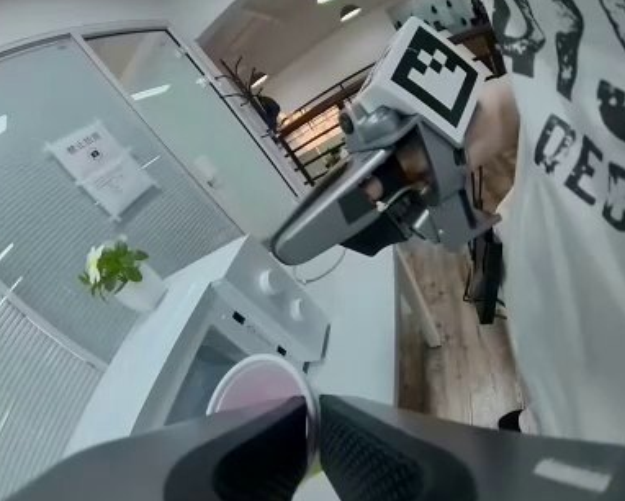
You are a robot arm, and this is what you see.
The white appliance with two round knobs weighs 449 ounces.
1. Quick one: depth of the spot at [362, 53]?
~298.0 centimetres.
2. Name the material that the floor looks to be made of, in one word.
Wood
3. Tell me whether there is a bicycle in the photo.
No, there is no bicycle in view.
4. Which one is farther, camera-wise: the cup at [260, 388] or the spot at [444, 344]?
The spot at [444, 344].
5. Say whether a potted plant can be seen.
Yes, there is a plant in a white pot.
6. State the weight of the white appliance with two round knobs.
449 ounces
